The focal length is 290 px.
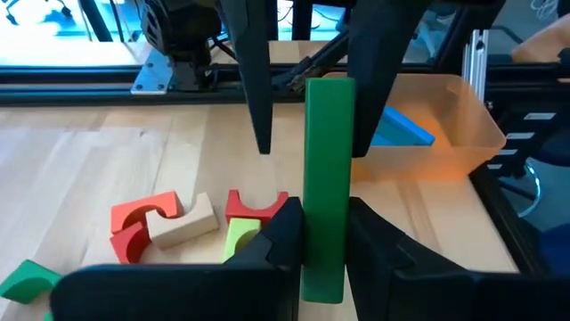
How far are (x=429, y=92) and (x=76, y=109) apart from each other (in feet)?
1.62

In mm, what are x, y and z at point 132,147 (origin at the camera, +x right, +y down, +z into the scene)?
(-198, -20, 365)

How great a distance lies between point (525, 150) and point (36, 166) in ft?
2.45

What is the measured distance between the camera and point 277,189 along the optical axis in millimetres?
330

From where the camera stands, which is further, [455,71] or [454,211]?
[455,71]

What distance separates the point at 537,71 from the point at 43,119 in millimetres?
753

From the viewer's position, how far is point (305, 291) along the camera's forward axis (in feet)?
0.33

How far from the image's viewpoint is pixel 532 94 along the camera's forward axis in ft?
1.41

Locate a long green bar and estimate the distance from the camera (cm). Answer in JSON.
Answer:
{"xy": [325, 186], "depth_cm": 9.3}

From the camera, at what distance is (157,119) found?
0.40 m

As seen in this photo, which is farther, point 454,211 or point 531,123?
point 531,123

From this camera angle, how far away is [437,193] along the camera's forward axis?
0.33 m

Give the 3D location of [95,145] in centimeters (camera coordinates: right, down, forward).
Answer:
(-24.6, -2.2, 36.6)

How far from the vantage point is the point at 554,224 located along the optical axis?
3.838ft

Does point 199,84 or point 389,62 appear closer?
point 389,62

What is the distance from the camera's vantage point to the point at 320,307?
252mm

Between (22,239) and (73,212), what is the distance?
0.154 feet

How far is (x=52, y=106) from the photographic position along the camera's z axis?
41.0 centimetres
